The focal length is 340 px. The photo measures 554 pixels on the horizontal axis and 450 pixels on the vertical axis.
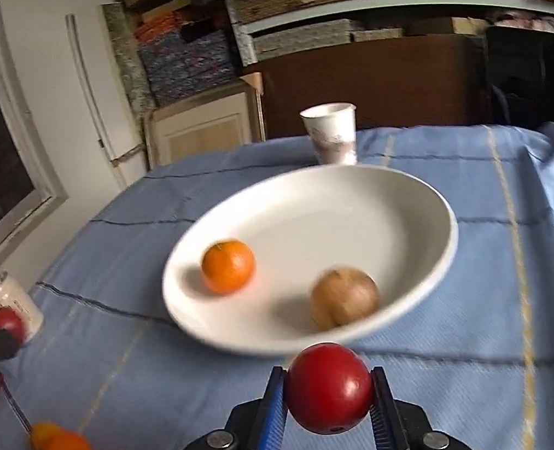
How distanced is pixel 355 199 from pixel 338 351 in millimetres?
264

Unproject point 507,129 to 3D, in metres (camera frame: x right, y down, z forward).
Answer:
(0.362, -0.178, 0.445)

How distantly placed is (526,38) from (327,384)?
120.6 centimetres

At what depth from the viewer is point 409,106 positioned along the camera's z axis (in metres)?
1.130

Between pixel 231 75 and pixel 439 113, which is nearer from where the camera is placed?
pixel 439 113

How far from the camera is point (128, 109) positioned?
5.058ft

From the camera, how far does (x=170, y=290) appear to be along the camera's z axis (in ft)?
0.903

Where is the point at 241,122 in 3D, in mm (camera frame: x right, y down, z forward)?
(-156, -432, 1366)

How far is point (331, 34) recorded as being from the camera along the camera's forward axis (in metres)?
1.164

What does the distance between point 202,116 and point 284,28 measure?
511 millimetres

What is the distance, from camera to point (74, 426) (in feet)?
0.704

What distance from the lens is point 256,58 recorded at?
1.326 metres

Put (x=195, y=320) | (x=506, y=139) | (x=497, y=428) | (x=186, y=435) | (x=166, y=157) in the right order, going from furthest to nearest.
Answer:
(x=166, y=157) → (x=506, y=139) → (x=195, y=320) → (x=186, y=435) → (x=497, y=428)

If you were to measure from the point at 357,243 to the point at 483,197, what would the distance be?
0.160m

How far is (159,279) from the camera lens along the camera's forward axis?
14.03 inches

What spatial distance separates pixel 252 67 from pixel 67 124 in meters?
0.852

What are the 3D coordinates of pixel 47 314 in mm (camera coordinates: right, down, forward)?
(-332, 104, 387)

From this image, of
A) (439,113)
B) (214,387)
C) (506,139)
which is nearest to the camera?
(214,387)

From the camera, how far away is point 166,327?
283 millimetres

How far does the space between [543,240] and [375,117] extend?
107.4cm

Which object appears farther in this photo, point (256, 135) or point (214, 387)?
point (256, 135)

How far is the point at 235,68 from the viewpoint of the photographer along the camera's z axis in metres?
1.415
